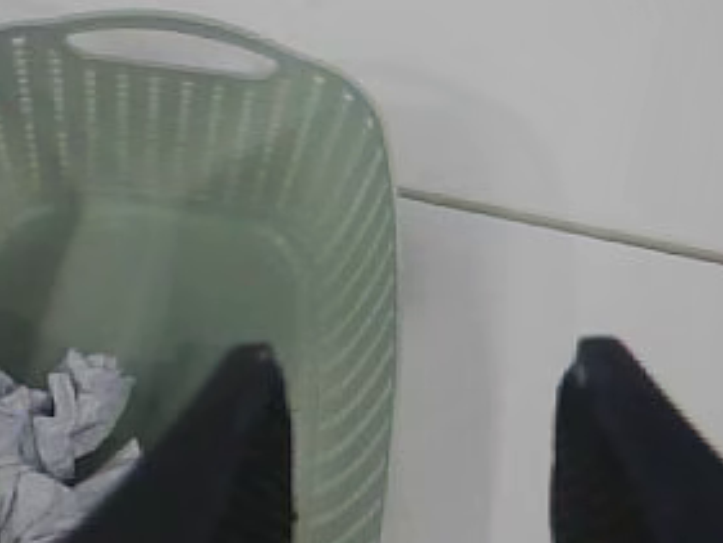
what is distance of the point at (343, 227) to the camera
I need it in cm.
44.2

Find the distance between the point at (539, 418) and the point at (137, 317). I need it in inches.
5.9

